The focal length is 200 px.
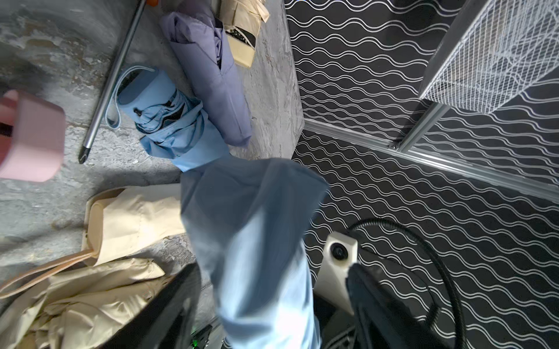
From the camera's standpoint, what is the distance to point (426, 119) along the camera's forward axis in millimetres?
556

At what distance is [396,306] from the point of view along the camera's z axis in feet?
0.214

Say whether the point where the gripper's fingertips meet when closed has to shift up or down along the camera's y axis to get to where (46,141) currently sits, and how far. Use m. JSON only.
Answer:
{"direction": "up", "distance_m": 0.064}

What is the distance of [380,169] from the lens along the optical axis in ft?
2.588

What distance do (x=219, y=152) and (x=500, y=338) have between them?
2.945 ft

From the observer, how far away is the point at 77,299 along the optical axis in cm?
18.6

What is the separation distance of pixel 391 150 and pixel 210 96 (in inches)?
30.17

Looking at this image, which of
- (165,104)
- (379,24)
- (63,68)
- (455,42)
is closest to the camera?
(63,68)

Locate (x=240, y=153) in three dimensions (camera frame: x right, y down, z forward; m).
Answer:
(-0.077, -0.025, 0.432)

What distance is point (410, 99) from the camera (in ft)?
1.832

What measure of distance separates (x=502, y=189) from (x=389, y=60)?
0.633 m

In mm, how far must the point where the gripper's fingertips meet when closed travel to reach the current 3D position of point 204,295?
498

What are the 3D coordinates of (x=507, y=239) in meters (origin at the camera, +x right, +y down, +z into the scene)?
(0.744, 0.224, 0.626)

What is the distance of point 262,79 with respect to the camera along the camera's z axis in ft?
1.384

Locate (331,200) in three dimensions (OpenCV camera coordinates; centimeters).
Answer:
(22.7, 13.4, 79.3)

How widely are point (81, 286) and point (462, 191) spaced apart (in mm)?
1004

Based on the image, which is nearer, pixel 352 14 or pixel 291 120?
pixel 352 14

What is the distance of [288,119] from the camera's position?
64.5cm

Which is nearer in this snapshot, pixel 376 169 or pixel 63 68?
pixel 63 68

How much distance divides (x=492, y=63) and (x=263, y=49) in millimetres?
360

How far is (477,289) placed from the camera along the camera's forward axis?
0.598m

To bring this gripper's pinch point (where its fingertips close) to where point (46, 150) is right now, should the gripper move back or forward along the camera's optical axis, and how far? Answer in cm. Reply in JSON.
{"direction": "forward", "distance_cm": 2.6}

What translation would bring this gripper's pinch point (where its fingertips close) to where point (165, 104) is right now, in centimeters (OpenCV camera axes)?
(-11.2, -10.9, 10.4)

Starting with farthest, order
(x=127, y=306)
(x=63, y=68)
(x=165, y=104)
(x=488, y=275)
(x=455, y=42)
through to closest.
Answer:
(x=488, y=275) > (x=455, y=42) > (x=127, y=306) > (x=165, y=104) > (x=63, y=68)

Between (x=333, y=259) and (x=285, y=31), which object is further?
(x=285, y=31)

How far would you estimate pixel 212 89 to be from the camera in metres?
0.239

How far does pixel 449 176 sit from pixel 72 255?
99.6 centimetres
